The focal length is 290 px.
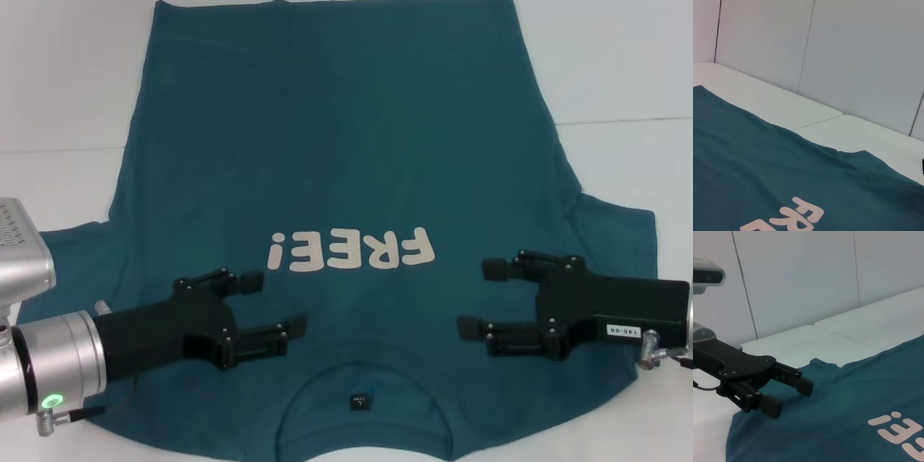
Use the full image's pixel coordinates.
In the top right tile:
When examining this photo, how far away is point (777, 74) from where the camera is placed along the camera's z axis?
3.334 feet

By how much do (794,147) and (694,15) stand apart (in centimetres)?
71.5

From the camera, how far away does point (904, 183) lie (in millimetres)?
494

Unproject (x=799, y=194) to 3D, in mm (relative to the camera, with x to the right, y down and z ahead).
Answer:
(-12, 110, 407)

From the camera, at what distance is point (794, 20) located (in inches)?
37.25

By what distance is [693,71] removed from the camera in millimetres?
960

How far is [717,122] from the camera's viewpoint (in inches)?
23.45

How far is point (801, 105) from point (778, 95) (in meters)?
0.089

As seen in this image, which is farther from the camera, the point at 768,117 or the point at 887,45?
the point at 887,45

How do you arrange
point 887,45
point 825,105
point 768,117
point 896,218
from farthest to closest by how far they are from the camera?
point 825,105 > point 887,45 > point 768,117 > point 896,218

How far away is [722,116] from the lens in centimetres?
62.9

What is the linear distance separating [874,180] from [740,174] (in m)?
0.217

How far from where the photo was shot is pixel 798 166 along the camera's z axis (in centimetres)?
48.6

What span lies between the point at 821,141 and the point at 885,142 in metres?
0.182

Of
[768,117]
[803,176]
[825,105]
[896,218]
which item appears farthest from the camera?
[825,105]

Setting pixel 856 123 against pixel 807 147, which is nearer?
pixel 807 147

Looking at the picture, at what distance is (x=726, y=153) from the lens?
18.89 inches

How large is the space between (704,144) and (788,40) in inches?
22.50

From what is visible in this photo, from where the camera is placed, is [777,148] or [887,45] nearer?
[777,148]

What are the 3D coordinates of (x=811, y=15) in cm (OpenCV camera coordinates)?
(1.0, -30.9, 91.4)

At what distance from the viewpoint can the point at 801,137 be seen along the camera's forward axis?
59.0 centimetres

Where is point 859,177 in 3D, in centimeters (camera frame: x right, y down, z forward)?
(8.6, 10.3, 48.8)

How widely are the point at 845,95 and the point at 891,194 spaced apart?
1.540ft
